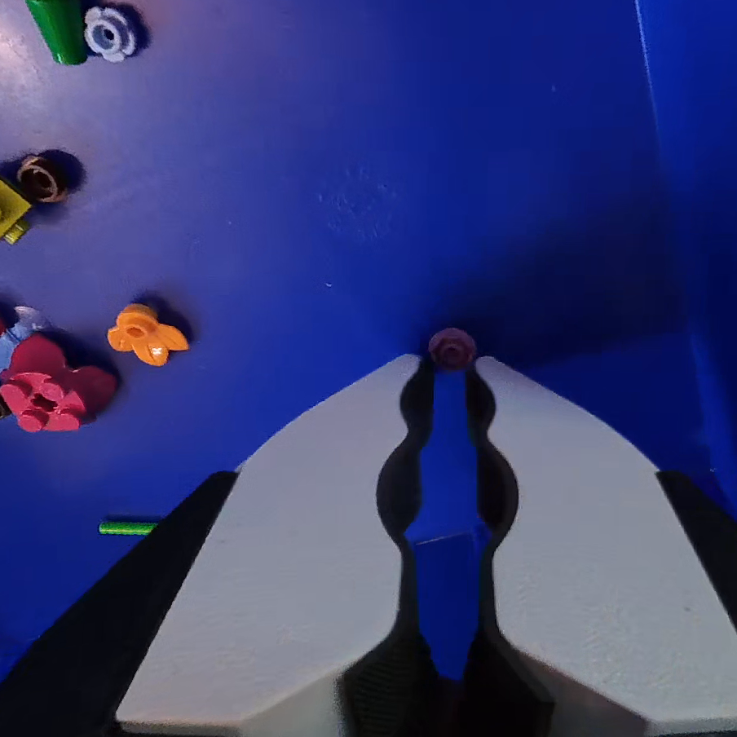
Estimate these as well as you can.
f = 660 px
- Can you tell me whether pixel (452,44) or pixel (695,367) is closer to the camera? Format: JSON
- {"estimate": "pixel (452,44)"}
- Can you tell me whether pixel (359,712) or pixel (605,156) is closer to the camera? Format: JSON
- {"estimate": "pixel (359,712)"}
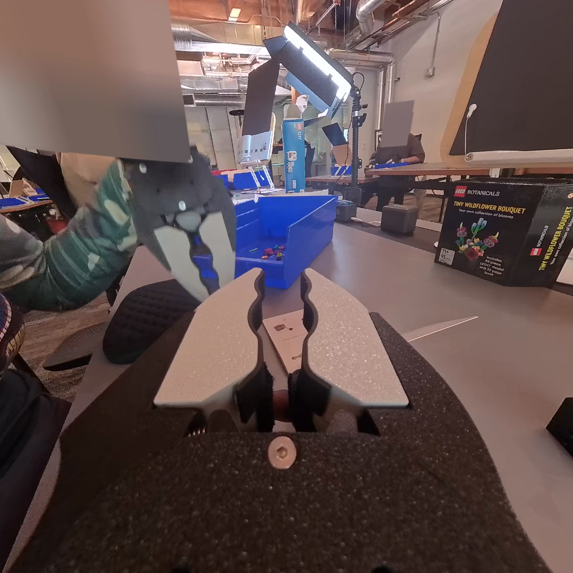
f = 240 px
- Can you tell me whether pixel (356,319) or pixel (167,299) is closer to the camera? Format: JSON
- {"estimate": "pixel (356,319)"}
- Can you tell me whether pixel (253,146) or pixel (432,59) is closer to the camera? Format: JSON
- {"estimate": "pixel (253,146)"}
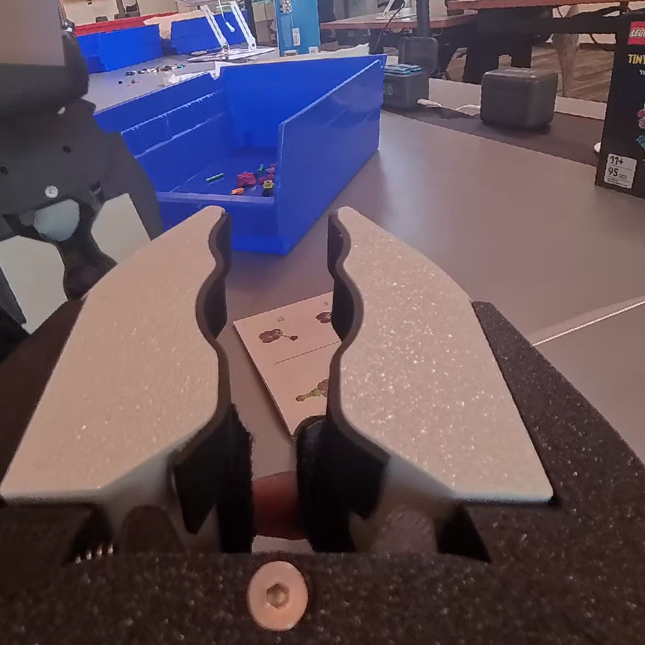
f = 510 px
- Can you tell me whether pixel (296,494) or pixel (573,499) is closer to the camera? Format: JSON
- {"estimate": "pixel (573,499)"}
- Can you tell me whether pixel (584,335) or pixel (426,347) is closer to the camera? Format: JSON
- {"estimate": "pixel (426,347)"}
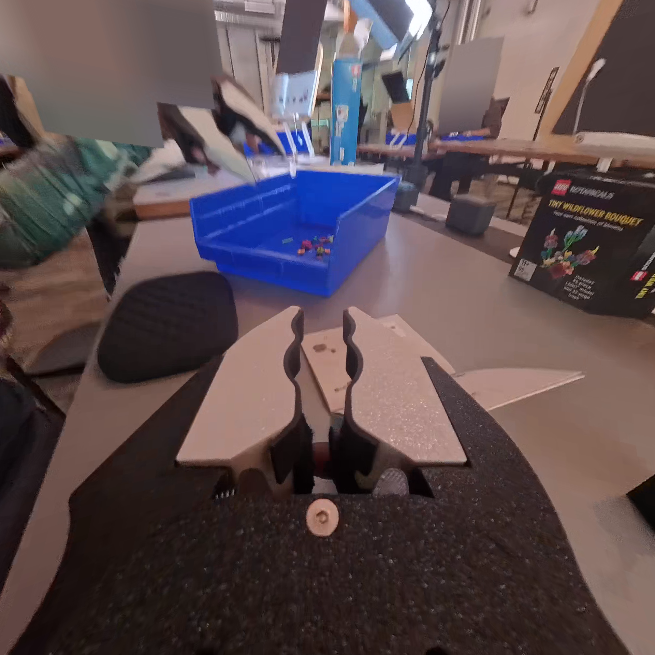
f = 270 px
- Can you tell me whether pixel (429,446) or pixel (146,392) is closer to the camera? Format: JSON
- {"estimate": "pixel (429,446)"}
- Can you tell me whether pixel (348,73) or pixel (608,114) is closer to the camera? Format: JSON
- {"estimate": "pixel (608,114)"}
